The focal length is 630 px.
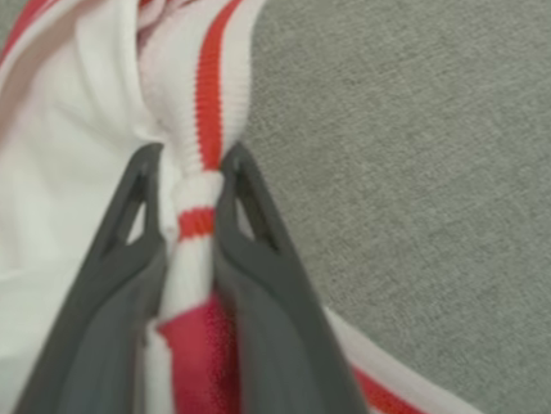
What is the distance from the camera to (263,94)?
20.7 centimetres

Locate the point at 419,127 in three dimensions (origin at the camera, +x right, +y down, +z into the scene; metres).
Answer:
(0.046, -0.026, 0.214)

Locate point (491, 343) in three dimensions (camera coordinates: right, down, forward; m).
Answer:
(0.059, 0.037, 0.198)

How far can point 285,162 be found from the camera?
20.1 centimetres

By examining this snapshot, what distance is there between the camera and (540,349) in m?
0.20

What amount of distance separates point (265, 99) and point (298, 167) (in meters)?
0.03

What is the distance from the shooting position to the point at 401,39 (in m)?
0.23

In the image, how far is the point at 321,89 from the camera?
8.35 inches

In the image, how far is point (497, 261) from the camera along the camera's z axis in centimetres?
20.6

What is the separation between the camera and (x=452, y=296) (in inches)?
7.85

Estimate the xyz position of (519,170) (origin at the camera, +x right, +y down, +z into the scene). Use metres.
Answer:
(0.076, -0.013, 0.217)

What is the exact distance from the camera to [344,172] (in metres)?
0.20

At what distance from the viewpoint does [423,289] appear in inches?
7.79
